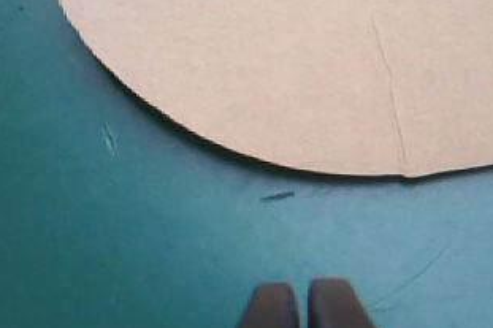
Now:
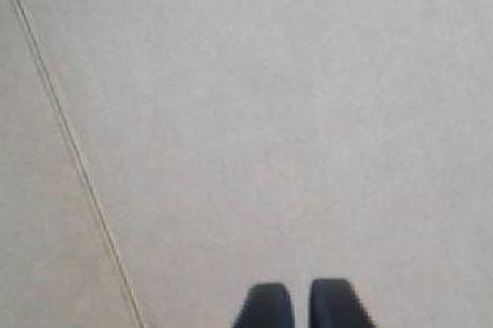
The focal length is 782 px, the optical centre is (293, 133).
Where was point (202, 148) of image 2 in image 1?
out of view
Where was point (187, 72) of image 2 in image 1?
out of view
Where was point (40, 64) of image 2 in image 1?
out of view
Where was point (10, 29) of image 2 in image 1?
out of view
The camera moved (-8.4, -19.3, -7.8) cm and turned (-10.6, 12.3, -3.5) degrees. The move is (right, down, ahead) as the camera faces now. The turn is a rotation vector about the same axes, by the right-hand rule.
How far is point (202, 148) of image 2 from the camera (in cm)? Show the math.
In image 1: out of view, so can't triangulate
Depth by eye ≈ 29.6 cm
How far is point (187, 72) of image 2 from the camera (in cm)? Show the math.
In image 1: out of view, so can't triangulate
Depth by eye ≈ 29.7 cm
